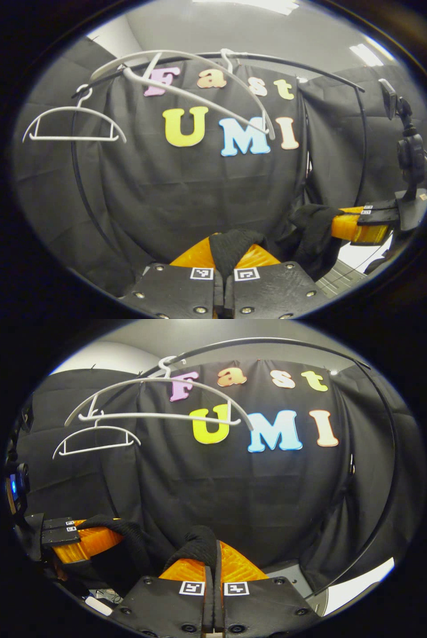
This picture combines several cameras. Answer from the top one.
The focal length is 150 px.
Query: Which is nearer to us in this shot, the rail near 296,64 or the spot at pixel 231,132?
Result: the rail near 296,64
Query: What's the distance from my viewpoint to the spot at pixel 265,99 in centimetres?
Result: 98cm
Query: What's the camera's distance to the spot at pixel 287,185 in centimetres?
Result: 101cm
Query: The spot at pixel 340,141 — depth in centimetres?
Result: 78cm
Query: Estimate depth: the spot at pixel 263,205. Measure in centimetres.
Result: 96cm
